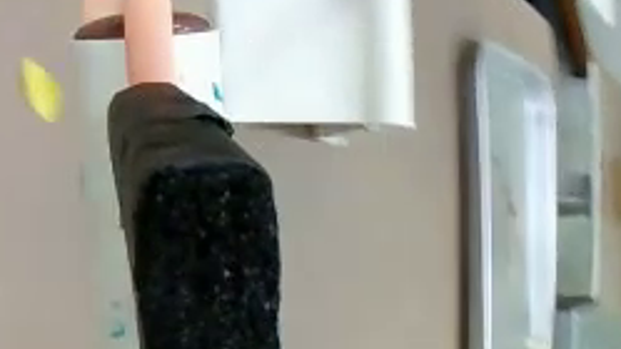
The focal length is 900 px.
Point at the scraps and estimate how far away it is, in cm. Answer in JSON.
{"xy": [41, 90], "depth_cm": 38.8}
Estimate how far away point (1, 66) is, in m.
0.368
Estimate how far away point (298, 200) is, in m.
0.583
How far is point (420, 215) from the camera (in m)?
0.760
